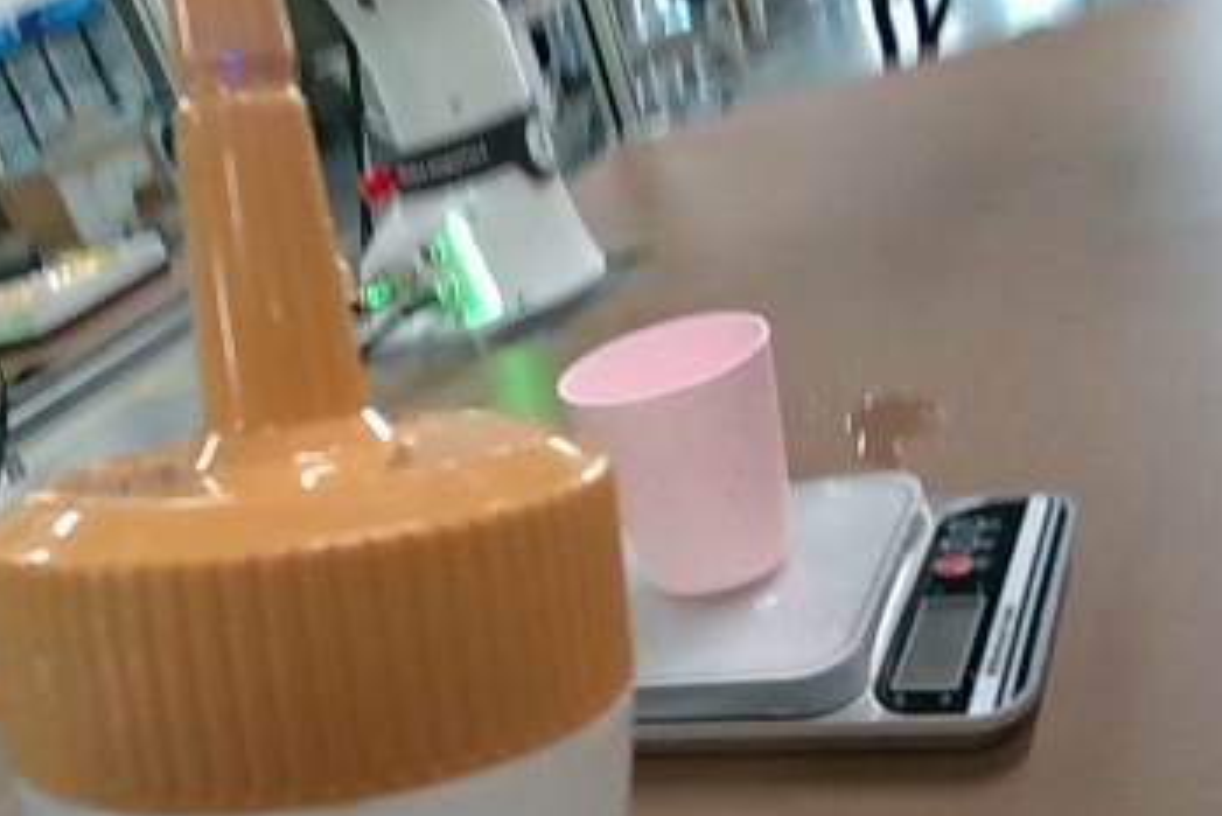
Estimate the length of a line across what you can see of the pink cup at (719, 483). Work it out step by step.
Physical span: about 10.1 cm
Edges: (649, 328), (762, 577)
Span in pixels = sqrt((762 - 649)^2 + (577 - 328)^2) = 273 px
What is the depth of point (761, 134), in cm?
139.2
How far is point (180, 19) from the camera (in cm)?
10.2
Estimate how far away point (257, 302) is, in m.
0.107
